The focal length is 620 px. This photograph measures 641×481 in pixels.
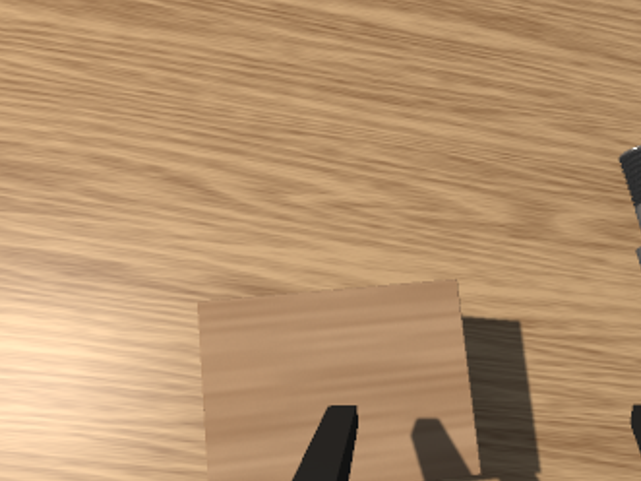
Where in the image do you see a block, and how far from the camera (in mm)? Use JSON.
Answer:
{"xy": [335, 361], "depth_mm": 186}

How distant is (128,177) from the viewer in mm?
274

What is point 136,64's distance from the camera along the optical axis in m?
0.29

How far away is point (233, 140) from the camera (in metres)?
0.28

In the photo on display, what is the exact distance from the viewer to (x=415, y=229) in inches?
10.30

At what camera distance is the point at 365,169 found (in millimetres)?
270

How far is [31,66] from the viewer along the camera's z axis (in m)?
0.29

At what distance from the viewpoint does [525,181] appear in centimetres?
26.5
